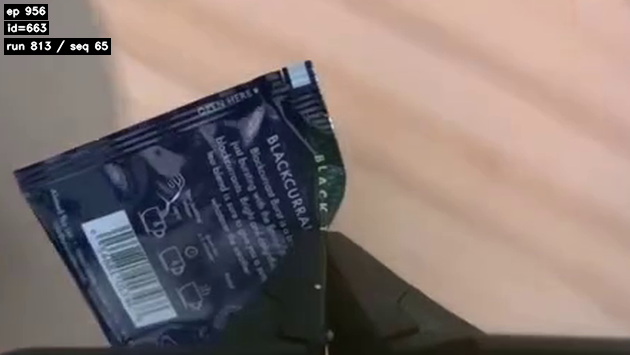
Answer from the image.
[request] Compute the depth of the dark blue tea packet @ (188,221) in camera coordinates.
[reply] Close to 4.3 inches.
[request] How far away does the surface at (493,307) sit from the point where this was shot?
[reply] It's 6.8 inches away.
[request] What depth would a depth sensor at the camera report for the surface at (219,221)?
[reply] It's about 4.4 inches away.
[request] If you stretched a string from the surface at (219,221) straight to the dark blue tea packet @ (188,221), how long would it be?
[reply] That's roughly 0.3 inches.
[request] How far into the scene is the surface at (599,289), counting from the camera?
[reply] Around 6.8 inches.
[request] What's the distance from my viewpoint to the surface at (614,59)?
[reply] Maybe 6.8 inches.
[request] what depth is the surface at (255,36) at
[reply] Looks like 6.9 inches.
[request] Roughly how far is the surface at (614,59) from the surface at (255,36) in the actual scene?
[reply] Estimated: 5.1 inches.
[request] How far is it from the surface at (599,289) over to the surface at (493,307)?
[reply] The distance is about 1.5 inches.
